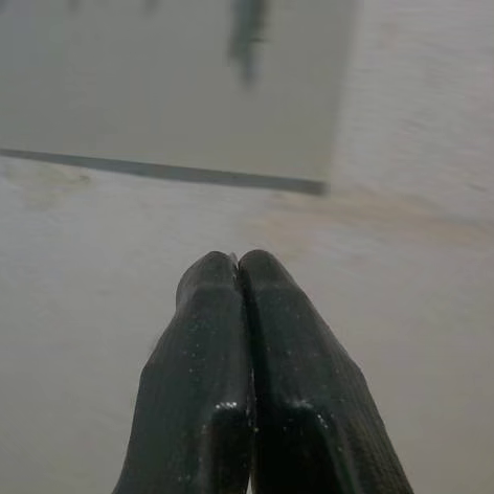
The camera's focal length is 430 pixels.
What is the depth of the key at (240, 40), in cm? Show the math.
Real span ≈ 2.2 cm
Endpoints: (229, 39), (260, 42)
Apparent span = √((260 − 229)² + (42 − 39)²) = 31 px
Depth = focal length × real span ÷ apparent span = 430 × 2.2 ÷ 31 = 30.5 cm
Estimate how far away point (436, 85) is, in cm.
28.7
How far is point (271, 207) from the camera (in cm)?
34.3
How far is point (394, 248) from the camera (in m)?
0.33
